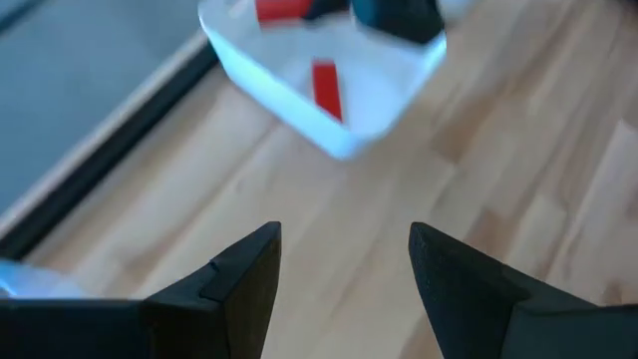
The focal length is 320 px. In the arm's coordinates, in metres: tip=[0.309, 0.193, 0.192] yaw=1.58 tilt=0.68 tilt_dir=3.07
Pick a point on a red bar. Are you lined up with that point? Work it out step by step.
Red bar: pixel (324, 69)
Going straight down, the gripper lands at: (319, 274)
Offset right in the image ~ 0.005 m
Offset up in the image ~ 0.210 m
Image right, in the arm's axes = (cos(yaw), sin(yaw)) = (cos(1.58), sin(1.58)) = (-0.009, 1.000)
Image up, in the arm's axes = (-sin(yaw), cos(yaw)) = (-1.000, -0.009)
Move = offset right * image right + offset up * image up = 0.005 * (-0.009, 1.000) + 0.210 * (-1.000, -0.009) = (-0.210, 0.003) m
New position = tip + move = (0.309, 0.193) + (-0.210, 0.003) = (0.099, 0.196) m
Distance to move = sqrt((-0.210)**2 + 0.003**2) = 0.210 m
Lined up (within 0.02 m)? 0.210 >= 0.02, so no
